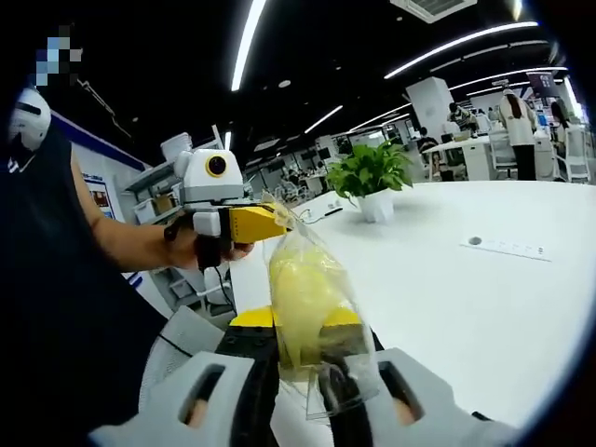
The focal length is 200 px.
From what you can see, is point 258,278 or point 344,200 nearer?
point 258,278

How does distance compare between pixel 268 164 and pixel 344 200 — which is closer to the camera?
pixel 344 200

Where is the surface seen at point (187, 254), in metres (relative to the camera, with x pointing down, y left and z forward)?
(0.047, 0.152, 0.234)

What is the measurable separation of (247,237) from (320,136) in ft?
19.437

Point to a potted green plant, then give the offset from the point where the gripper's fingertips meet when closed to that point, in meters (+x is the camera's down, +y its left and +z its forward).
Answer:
(372, 177), offset (-0.216, -0.264, 0.562)

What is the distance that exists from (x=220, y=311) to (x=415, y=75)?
19.503 ft

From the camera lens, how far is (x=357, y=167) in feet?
2.300

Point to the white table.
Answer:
(484,307)

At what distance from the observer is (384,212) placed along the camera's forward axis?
29.39 inches

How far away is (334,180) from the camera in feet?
2.643

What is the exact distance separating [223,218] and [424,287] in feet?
1.315

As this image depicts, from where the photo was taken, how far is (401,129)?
462.9 cm

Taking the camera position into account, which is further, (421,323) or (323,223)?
(323,223)

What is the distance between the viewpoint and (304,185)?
5748mm

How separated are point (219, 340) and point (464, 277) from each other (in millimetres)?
534

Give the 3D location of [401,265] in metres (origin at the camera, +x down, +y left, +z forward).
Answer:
(0.116, -0.261, 0.445)

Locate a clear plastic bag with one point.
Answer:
(312,307)

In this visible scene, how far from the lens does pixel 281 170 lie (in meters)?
5.675

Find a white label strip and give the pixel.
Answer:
(507, 246)

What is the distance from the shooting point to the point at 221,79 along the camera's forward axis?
2.257 meters

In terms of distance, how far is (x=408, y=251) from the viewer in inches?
19.20
